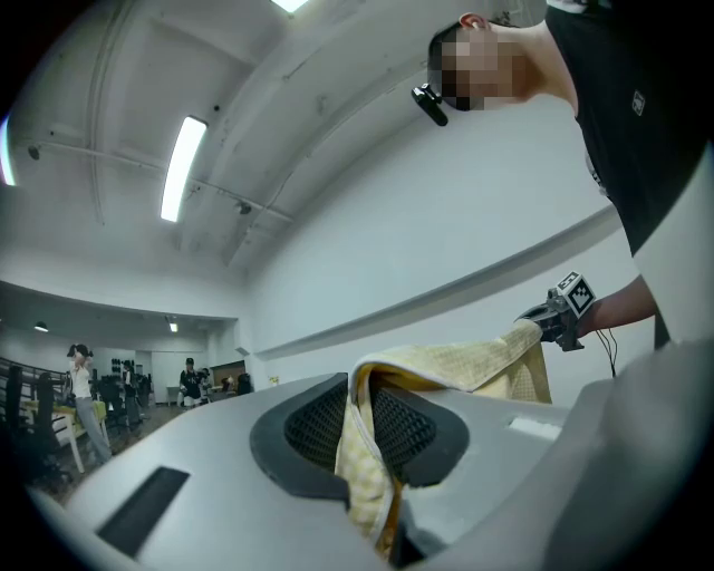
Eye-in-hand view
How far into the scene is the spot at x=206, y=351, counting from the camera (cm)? Roughly 432.6 cm.
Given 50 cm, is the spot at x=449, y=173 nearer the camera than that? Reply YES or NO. NO.
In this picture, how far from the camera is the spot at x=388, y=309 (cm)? Roughly 132.0 cm.
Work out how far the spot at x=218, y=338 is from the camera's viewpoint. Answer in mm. Roughly 3860 mm.
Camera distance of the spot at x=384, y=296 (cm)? Roughly 125.8 cm.
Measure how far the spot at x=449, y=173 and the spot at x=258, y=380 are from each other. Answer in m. Roughly 3.679 m.
